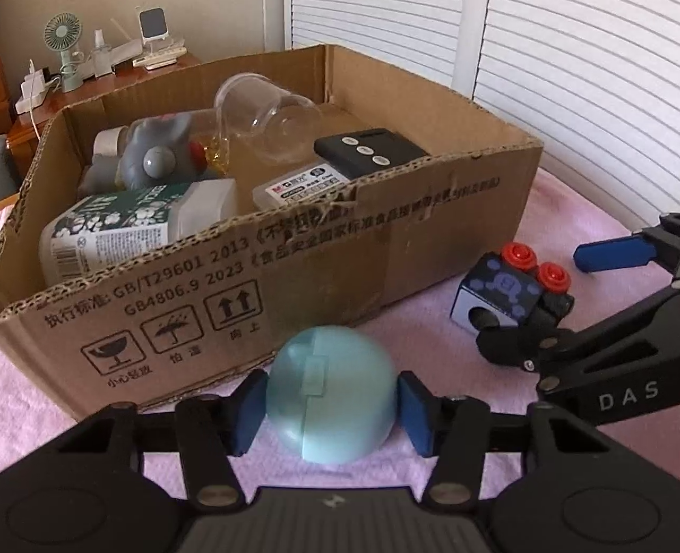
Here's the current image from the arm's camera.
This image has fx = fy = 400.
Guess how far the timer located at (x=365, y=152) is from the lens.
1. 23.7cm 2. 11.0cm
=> 1. 23.7cm
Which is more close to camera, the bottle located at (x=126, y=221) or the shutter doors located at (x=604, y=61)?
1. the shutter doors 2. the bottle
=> 2. the bottle
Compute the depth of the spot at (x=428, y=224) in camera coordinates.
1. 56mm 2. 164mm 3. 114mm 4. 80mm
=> 2. 164mm
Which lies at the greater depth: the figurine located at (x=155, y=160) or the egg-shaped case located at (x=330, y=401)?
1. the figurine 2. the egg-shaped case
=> 1. the figurine
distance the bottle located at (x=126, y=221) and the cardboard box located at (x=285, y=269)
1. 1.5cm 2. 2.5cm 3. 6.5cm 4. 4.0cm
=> 3. 6.5cm
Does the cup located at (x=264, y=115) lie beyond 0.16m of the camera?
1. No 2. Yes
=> 2. Yes
